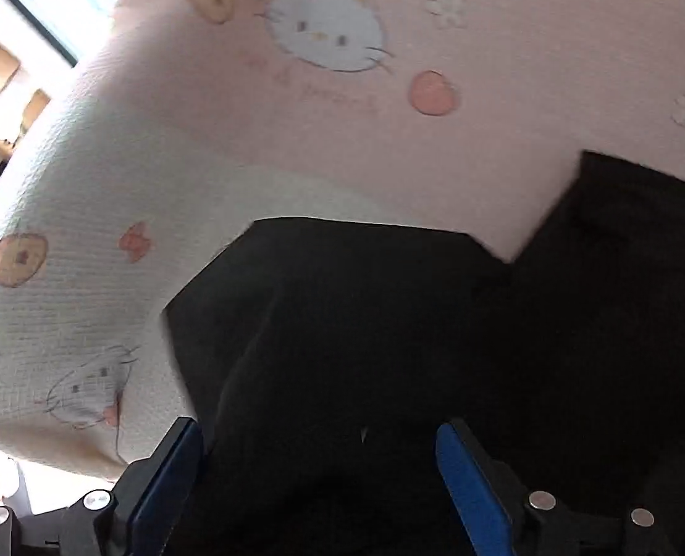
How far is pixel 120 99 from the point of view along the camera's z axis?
0.28 m

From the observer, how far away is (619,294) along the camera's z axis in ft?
0.97

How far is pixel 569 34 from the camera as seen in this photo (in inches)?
10.83

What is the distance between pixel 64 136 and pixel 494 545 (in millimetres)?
390

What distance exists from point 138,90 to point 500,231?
36.6cm

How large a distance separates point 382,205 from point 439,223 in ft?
0.19

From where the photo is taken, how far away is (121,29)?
0.877 ft

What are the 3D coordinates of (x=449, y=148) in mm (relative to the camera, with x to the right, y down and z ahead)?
(115, -140, 381)

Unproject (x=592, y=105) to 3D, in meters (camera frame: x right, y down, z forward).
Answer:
(0.267, -0.190, 0.311)

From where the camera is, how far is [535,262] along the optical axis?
32.5 centimetres

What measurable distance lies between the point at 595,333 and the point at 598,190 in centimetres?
15.2

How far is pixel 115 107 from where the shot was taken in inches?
10.97

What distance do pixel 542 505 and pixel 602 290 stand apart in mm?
310

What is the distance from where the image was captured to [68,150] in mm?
259

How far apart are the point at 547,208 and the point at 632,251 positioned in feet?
0.34

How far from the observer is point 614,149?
320mm

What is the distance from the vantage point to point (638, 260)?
0.976ft

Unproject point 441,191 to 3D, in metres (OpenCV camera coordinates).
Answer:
(0.099, -0.087, 0.366)
